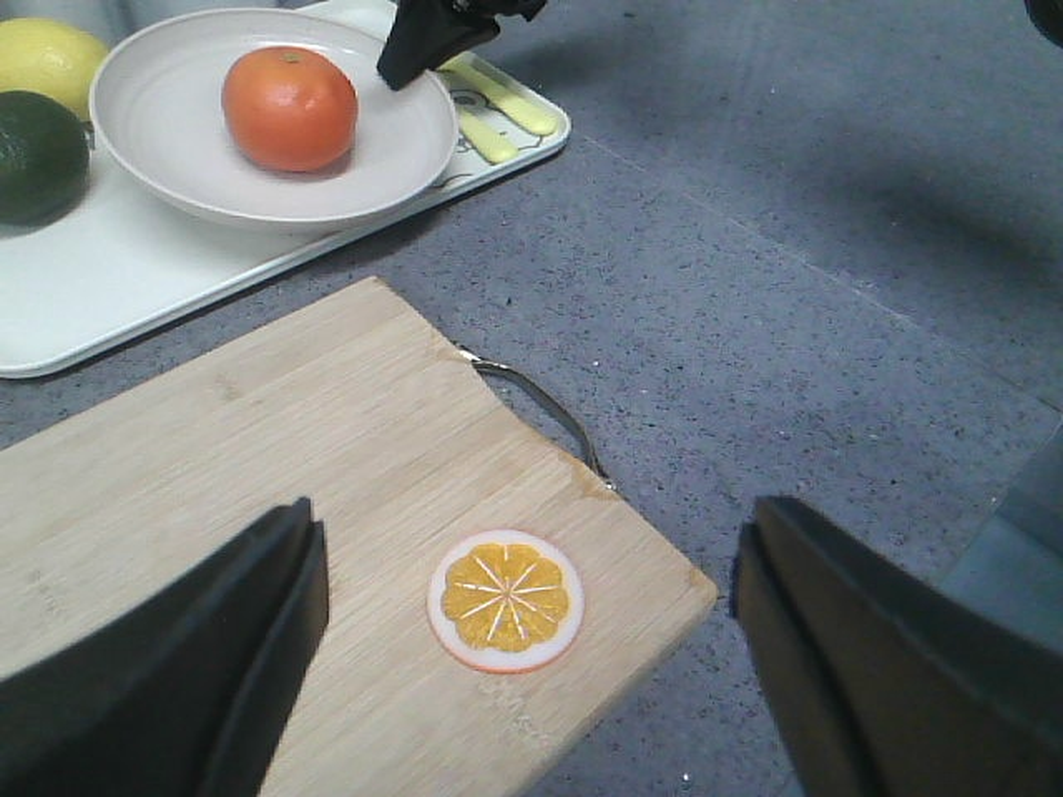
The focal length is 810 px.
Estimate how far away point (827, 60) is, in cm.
66.4
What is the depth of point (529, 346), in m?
0.426
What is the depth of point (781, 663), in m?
0.104
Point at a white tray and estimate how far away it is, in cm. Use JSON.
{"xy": [127, 264], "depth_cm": 45.0}
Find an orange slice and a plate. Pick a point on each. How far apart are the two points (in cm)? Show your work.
Orange slice: pixel (504, 590), depth ≈ 30.9 cm
Plate: pixel (156, 87), depth ≈ 50.6 cm
Gap across the image ≈ 33.8 cm
Depth gap = 50.6 - 30.9 = 19.7 cm
Straight-line distance = √(gap across the image² + depth gap²) = √(33.8² + 19.7²) = 39.1 cm
